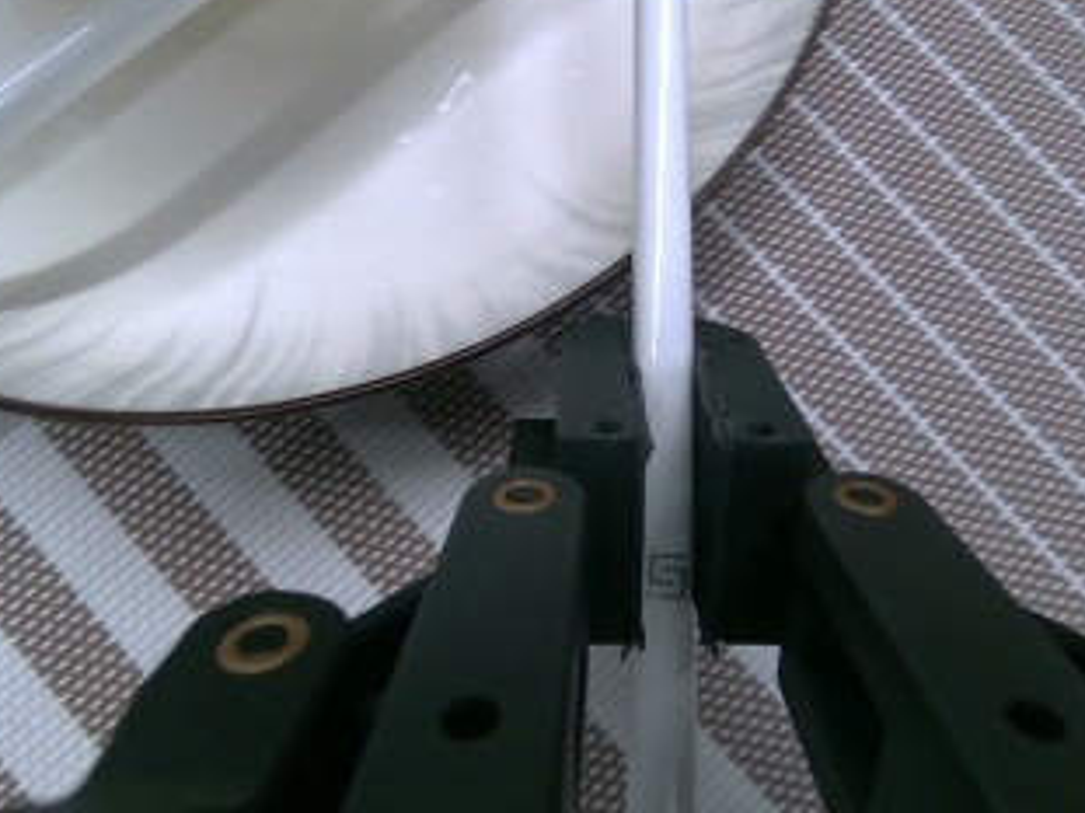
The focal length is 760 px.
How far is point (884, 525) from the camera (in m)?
0.070
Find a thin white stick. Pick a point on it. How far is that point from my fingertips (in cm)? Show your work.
Where the fingertips would meet: pixel (636, 361), depth ≈ 10.8 cm
Thin white stick: pixel (5, 102), depth ≈ 12.0 cm
Forward = object depth - fingertip depth = 12.0 - 10.8 = 1.2 cm
Right of the fingertips ≈ -10.0 cm
Down from the fingertips ≈ -4.2 cm
Distance = √(forward² + right² + down²) = √(1.2² + (-10.0)² + (-4.2)²) = 10.9 cm
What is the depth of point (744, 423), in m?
0.080
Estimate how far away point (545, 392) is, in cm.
12.4
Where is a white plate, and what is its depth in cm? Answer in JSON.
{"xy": [322, 193], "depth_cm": 12.1}
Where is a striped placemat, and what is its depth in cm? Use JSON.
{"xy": [1020, 221], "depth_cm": 13.2}
